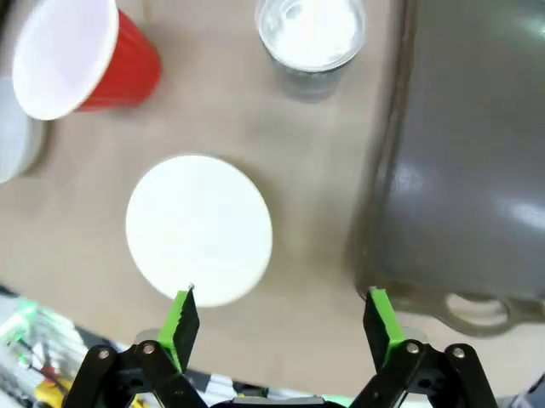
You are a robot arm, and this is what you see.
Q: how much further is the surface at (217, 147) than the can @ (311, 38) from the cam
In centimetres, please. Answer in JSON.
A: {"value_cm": 12.6}
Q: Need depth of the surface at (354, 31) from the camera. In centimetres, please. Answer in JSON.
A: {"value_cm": 12.7}
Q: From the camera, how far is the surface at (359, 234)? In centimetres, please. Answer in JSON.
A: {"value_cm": 25.9}
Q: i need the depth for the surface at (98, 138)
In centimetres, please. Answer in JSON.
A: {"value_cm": 26.2}
